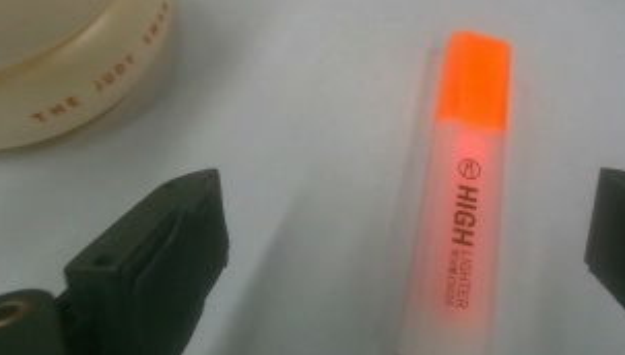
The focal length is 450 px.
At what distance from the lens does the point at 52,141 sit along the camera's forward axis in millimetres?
151

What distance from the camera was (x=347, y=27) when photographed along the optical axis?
17.3 cm

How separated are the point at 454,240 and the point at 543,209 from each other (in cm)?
4.5

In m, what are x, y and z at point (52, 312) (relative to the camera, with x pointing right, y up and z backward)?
(-0.033, -0.017, -0.061)

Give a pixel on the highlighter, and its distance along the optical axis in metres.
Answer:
[454, 226], 0.128 metres

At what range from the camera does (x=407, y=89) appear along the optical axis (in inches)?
6.45

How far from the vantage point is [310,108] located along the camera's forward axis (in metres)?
0.159

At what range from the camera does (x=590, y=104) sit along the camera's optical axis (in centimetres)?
16.5

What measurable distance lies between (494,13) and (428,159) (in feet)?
0.256

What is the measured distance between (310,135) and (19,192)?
0.294 ft

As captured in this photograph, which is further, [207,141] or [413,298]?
[207,141]

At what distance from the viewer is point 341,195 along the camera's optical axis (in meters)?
0.147

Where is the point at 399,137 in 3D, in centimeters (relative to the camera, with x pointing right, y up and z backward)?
(3.1, 1.4, -15.6)

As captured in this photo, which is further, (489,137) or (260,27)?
(260,27)

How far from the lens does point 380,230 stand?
0.143 metres

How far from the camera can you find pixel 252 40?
0.554 feet

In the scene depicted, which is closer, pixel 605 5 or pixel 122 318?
pixel 122 318

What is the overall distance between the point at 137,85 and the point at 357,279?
0.326ft
